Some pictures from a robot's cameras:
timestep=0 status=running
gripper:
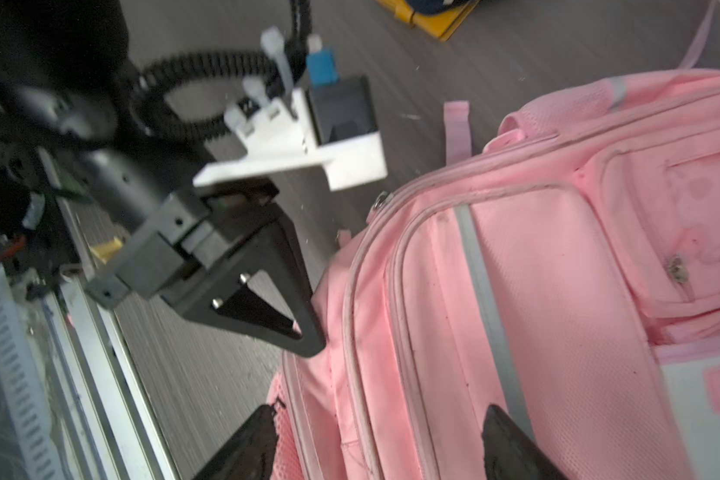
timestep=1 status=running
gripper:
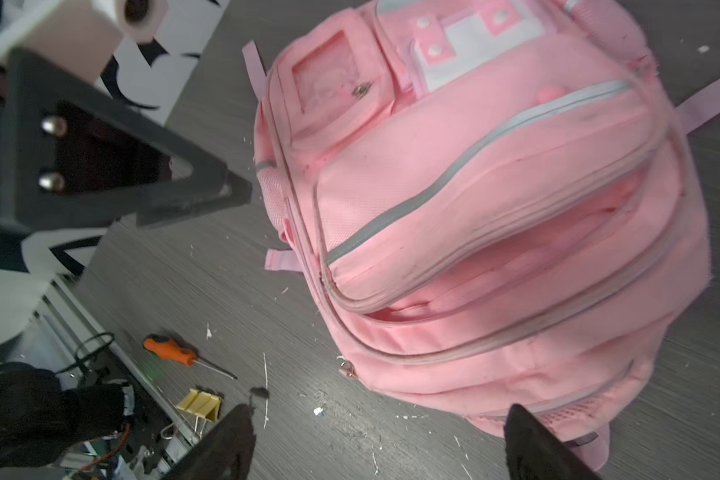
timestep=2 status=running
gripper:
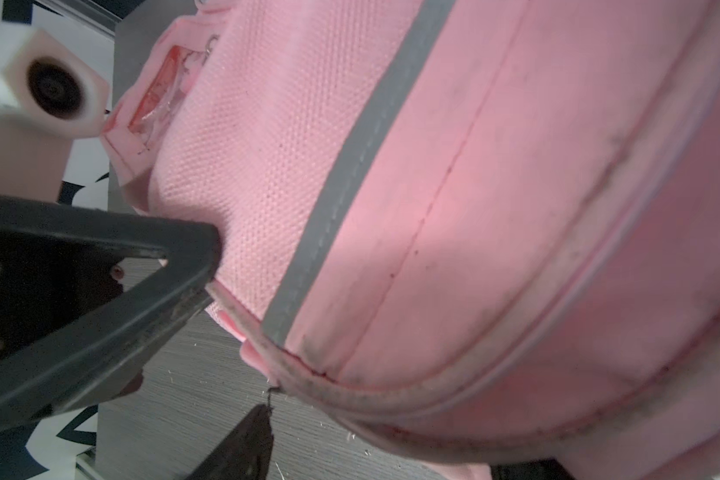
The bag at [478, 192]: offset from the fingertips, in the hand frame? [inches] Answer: 0.8 inches right / 2.8 inches up / 0.0 inches back.
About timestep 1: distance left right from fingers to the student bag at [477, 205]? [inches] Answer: 2.2 inches right.
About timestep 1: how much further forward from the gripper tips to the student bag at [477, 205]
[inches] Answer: About 3.8 inches.
